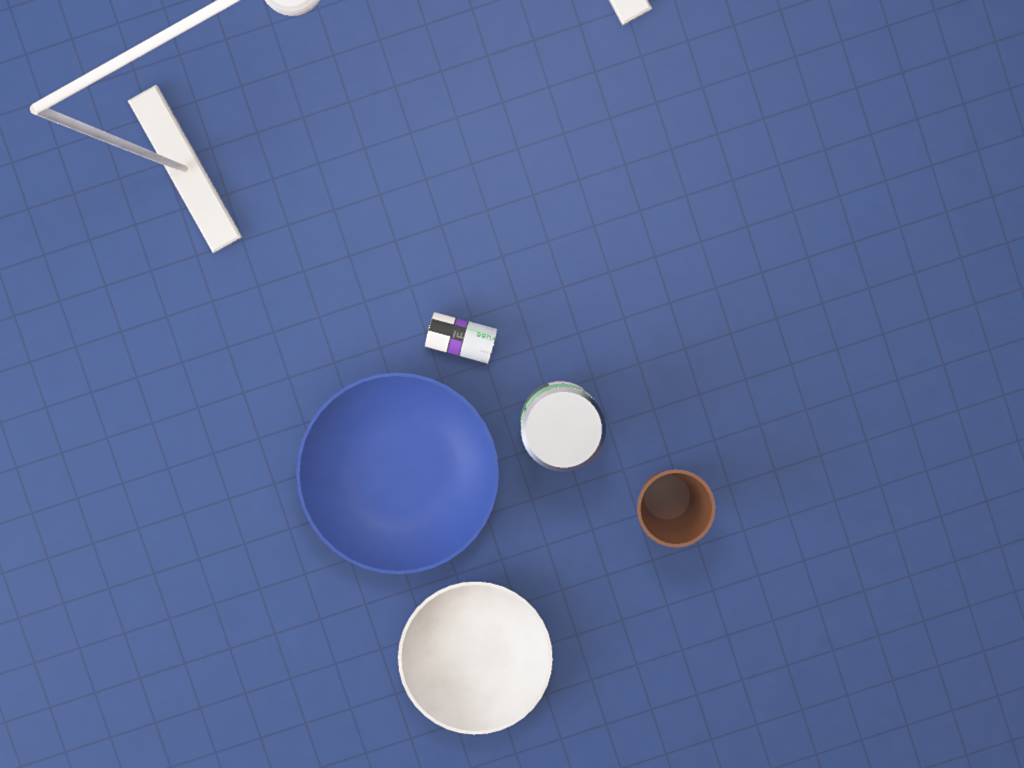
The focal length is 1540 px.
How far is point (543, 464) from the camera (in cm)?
134.1
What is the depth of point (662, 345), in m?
1.443
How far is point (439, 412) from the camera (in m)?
1.434
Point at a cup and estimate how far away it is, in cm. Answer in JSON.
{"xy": [675, 508], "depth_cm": 144.7}
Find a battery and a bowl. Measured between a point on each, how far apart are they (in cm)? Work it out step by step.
Battery: at (460, 337), depth ≈ 141.0 cm
Bowl: at (397, 473), depth ≈ 144.6 cm
Gap in the image plane ≈ 14.0 cm
Depth gap = 144.6 − 141.0 = 3.6 cm
Straight-line distance = √(gap in the image plane² + depth gap²) = √(14.0² + 3.6²) = 14.5 cm
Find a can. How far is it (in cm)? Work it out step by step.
Pixel: (562, 426)
Opposite edges: (563, 381), (563, 470)
Size in pixels = 470 − 381 = 89 px
True size ≈ 7.7 cm
Depth = focal length × true size / size in pixels = 1540 × 7.7 / 89 = 133.2 cm
